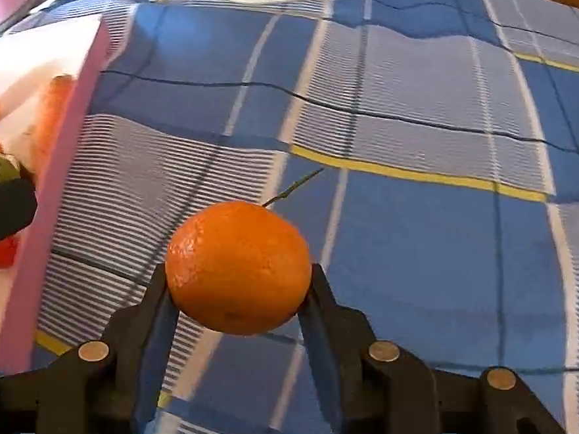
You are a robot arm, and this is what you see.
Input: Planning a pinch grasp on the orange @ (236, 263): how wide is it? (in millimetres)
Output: 38 millimeters.
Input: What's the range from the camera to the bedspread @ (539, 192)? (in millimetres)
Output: 192 millimeters.
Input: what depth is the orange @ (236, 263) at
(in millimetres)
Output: 96 millimeters.
